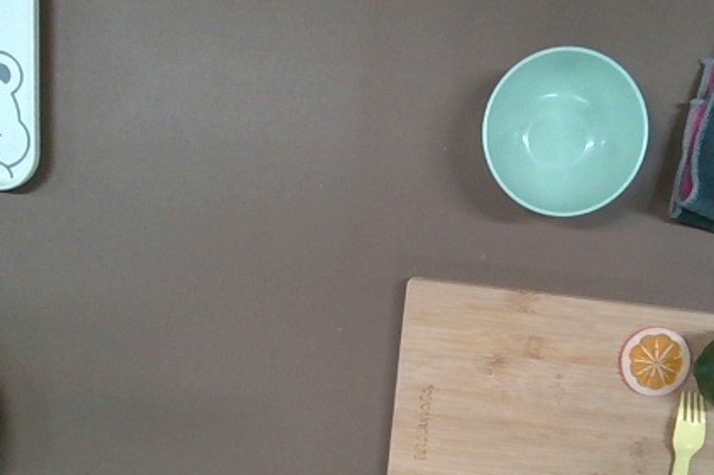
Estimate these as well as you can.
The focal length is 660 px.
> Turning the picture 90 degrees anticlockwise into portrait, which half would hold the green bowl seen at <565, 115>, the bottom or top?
Top
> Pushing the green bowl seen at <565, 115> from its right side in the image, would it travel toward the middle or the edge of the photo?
The middle
